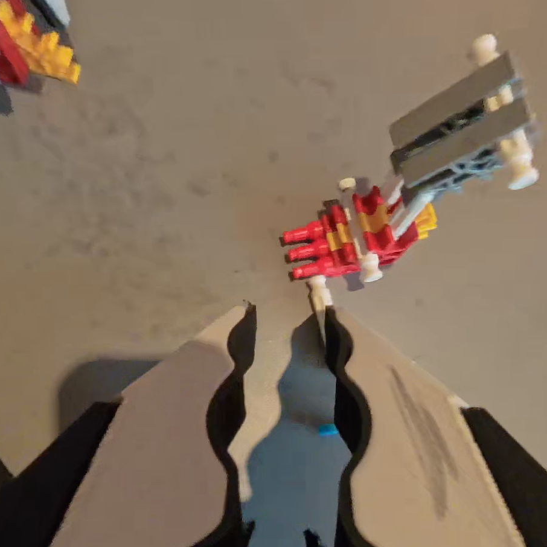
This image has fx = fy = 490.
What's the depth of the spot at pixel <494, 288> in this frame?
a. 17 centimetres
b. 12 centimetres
a.
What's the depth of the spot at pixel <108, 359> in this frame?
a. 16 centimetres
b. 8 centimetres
a.
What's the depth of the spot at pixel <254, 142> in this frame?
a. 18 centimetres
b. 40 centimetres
a.
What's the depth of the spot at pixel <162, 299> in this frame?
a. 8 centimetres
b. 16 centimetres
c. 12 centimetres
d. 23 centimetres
b.
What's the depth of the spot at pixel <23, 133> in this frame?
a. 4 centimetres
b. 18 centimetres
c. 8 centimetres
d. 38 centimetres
b.
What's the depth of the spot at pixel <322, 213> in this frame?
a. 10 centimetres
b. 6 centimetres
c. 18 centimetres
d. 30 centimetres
c.
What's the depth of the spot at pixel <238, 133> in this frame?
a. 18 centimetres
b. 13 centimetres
a.
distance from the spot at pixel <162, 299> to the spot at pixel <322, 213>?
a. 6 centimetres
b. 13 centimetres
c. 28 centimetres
a.
